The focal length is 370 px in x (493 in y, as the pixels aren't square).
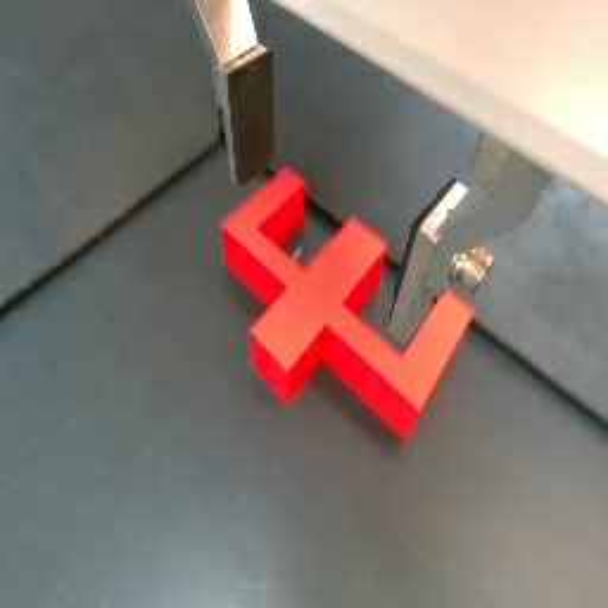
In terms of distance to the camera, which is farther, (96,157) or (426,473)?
(96,157)

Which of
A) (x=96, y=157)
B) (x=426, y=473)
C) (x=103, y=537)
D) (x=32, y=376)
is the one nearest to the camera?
(x=103, y=537)

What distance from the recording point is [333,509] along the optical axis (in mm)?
198

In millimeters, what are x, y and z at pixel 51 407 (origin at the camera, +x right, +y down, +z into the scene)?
(-146, 45, 219)

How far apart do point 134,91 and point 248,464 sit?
9.29 inches

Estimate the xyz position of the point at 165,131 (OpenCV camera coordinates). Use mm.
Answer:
(-110, -110, 309)

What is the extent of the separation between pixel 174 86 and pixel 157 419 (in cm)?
21.4

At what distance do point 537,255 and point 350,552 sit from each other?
0.587ft

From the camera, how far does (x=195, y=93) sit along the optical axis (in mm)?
327

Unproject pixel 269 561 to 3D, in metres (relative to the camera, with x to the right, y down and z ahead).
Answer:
(-0.014, 0.096, 0.185)

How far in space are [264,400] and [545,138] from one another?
7.40 inches

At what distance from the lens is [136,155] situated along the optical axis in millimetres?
295

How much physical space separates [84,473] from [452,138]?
279 mm

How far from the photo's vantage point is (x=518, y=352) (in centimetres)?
23.9

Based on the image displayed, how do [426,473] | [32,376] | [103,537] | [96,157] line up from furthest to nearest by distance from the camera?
[96,157], [32,376], [426,473], [103,537]

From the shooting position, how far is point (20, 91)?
248 mm

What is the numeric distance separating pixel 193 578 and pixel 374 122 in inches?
9.96

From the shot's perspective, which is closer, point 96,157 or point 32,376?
point 32,376

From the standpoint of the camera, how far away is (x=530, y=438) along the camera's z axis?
220mm

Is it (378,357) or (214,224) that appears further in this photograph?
(214,224)

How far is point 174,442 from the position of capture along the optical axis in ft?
0.69

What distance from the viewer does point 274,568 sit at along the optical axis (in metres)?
0.18

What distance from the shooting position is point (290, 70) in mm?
314
